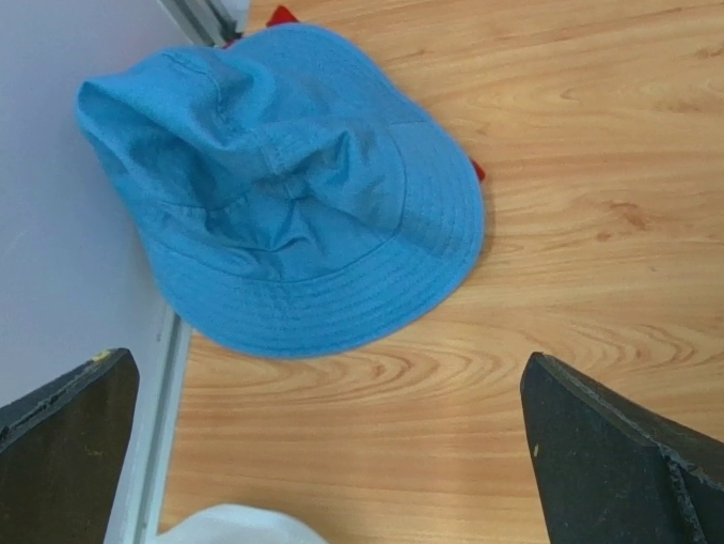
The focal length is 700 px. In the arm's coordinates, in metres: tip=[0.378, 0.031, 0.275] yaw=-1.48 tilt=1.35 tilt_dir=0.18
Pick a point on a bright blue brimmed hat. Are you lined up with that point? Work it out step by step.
Bright blue brimmed hat: pixel (289, 191)
Where the gripper would land if it went straight down: (504, 524)
Offset right in the image ~ -0.099 m
Offset up in the image ~ 0.186 m
Image right, in the arm's axes = (cos(yaw), sin(yaw)) = (cos(-1.48), sin(-1.48)) = (0.091, -0.996)
Image up, in the arm's axes = (-sin(yaw), cos(yaw)) = (0.996, 0.091)
Move = offset right * image right + offset up * image up = -0.099 * (0.091, -0.996) + 0.186 * (0.996, 0.091) = (0.176, 0.116) m
Goal = tip + move = (0.378, 0.031) + (0.176, 0.116) = (0.554, 0.147) m
Length of the move = sqrt(0.176**2 + 0.116**2) = 0.211 m
Lined up (within 0.02 m)? 0.211 >= 0.02, so no
